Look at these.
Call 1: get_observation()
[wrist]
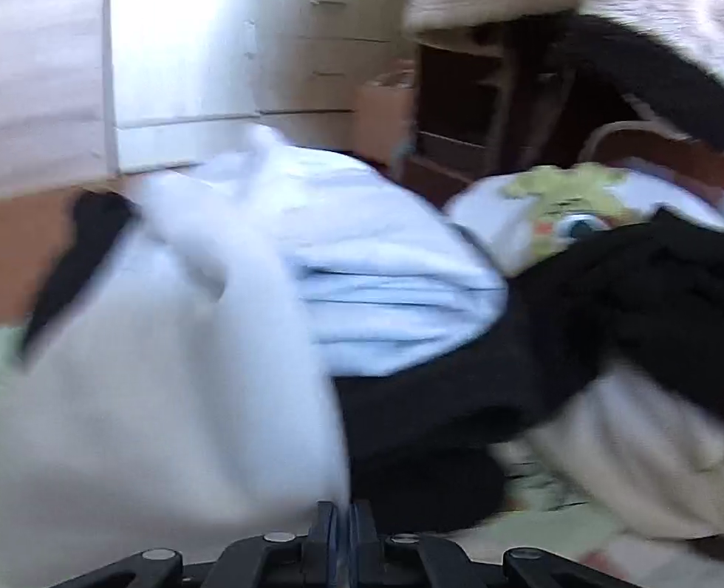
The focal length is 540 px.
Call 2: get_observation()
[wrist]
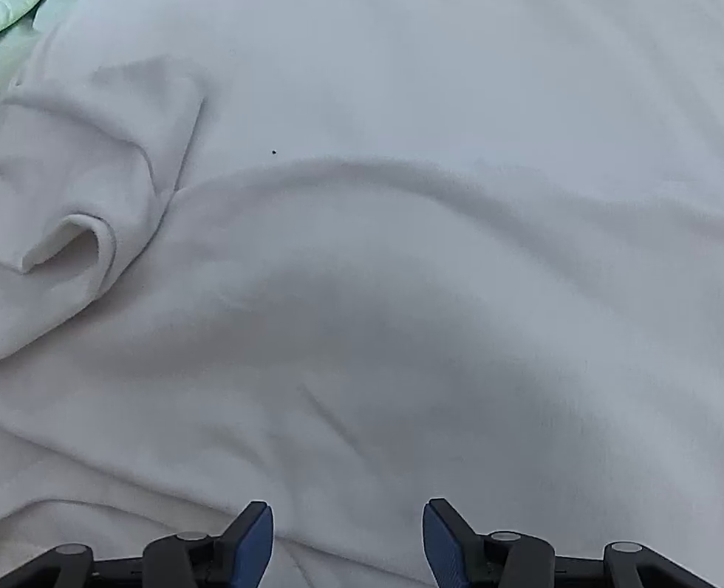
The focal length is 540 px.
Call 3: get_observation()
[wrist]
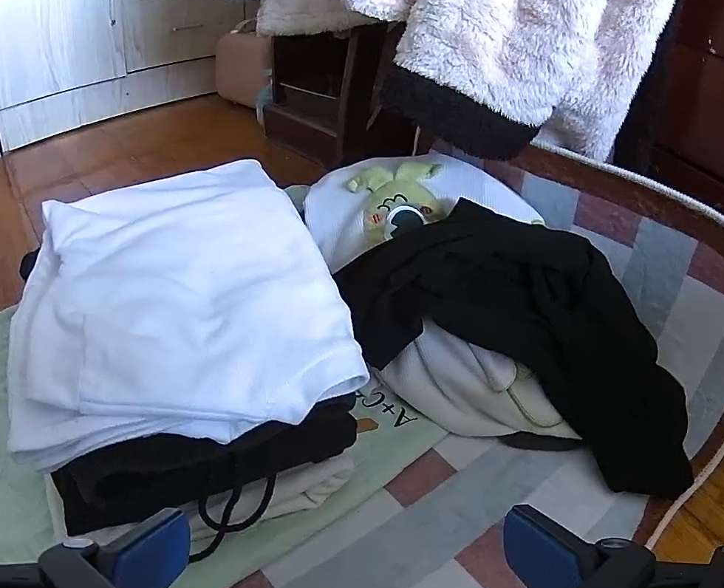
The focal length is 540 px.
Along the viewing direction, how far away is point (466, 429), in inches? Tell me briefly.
About 21 inches from the camera.
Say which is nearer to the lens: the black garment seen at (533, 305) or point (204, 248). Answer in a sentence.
Point (204, 248) is the nearer one.
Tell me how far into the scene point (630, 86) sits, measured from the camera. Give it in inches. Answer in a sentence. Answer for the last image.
It's roughly 18 inches from the lens.
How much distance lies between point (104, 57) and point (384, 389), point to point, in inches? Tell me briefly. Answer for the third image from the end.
Around 52 inches.
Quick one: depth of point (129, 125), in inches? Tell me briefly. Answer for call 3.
Approximately 54 inches.
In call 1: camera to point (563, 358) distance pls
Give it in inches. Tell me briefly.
Somewhere near 14 inches.
